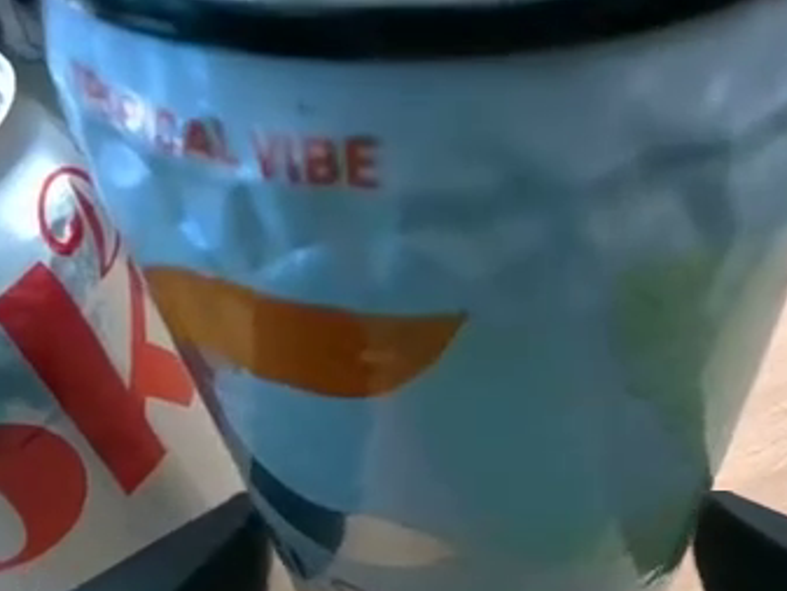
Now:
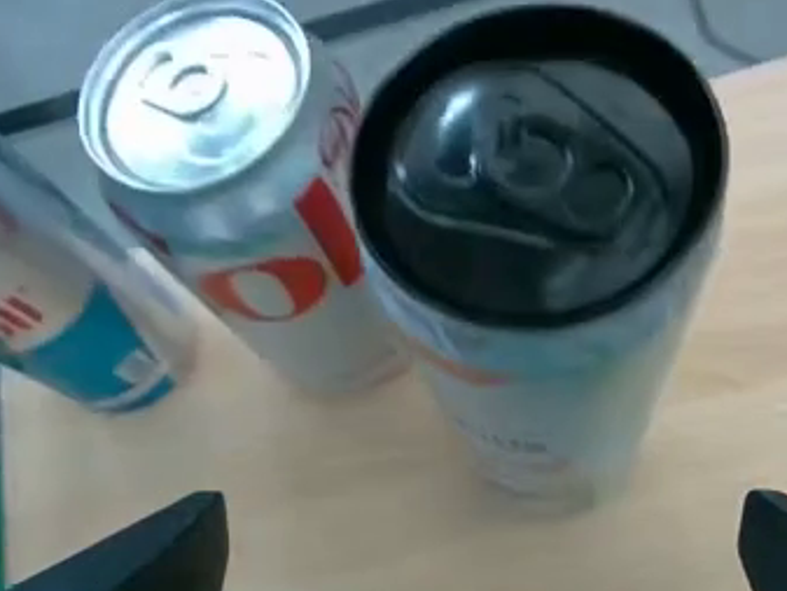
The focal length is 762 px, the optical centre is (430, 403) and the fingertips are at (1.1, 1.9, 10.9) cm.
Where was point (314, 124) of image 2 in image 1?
[25, 181]
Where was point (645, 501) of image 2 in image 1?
out of view
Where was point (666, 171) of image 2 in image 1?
out of view
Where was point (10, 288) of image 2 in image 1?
out of view
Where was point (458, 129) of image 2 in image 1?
out of view
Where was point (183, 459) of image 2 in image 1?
out of view
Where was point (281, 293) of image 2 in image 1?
out of view
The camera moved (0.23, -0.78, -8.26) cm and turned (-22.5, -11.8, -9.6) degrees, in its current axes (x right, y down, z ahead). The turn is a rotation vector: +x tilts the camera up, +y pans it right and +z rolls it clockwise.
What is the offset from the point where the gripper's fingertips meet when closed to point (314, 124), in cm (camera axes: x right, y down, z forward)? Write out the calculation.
Same point in image 1: (25, 181)
Lens distortion: small
Corrected for the turn = (25, 181) rotated by (22.5, 11.8, 9.6) degrees = (215, -234)
Parallax in y = -234 - 124 = -358 px
Pixels from centre = -234 - 403 = -637 px
Depth = (focal length · move down - pixels from centre · move ahead) / parallax = (762 · (-0.78) - (-637) · (-8.26)) / (-358) = (-594.36 - 5261.62) / (-358) = -5855.98 / (-358) = 16.4 cm
Right of the camera = (x - centre x) · depth / focal length = (314 - 430) · 16.4 / 762 = -2.5 cm
Down from the camera = (y - centre y) · depth / focal length = (124 - 403) · 16.4 / 762 = -6.0 cm
From the fingertips = (right, down, depth) - fingertips = (-2.5, -6.0, 16.4) - (1.1, 1.9, 10.9) = (-3.6, -7.9, 5.5) cm
Between the fingers? no
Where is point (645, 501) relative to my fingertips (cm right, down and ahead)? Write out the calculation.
Same point in image 1: out of view, so can't triangulate
Depth ≈ 24.7 cm
Right of the camera = (x - centre x) · depth / focal length = (645 - 430) · 24.7 / 762 = 7.0 cm
Down from the camera = (y - centre y) · depth / focal length = (501 - 403) · 24.7 / 762 = 3.2 cm
From the fingertips = (right, down, depth) - fingertips = (7.0, 3.2, 24.7) - (1.1, 1.9, 10.9) = (5.9, 1.3, 13.8) cm
Between the fingers? no
